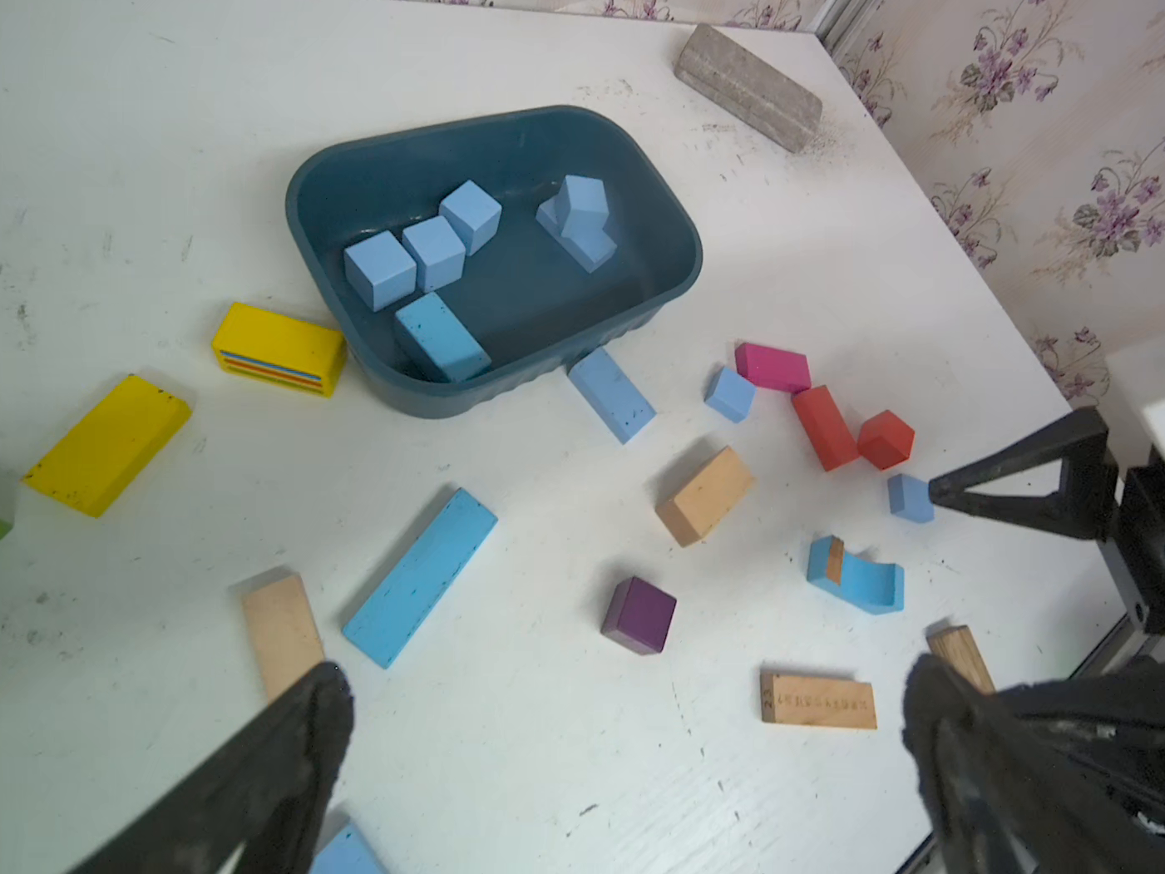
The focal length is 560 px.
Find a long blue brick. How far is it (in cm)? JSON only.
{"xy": [387, 618], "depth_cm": 28.0}
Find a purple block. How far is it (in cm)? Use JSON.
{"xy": [643, 608], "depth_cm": 31.3}
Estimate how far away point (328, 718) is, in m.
0.088
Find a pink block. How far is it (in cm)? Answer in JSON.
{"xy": [776, 368], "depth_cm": 44.7}
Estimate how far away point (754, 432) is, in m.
0.430
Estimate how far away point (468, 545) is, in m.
0.307
